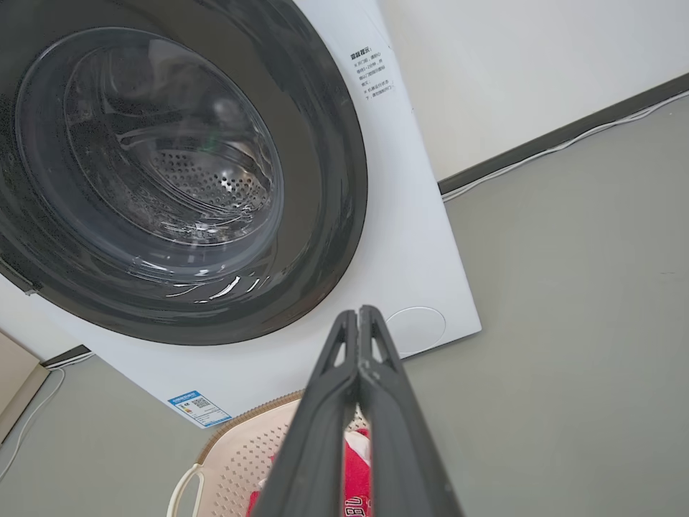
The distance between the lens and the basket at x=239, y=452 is 53.6 centimeters.
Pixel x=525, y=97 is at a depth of 80.6 centimeters.
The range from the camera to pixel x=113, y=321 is 50.3 centimeters.
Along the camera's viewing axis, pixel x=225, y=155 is 43.1 centimeters out.
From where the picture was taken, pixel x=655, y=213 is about 61.9 centimeters away.
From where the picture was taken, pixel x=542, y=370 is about 50.5 centimeters away.
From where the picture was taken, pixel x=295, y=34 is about 30.8 centimeters away.
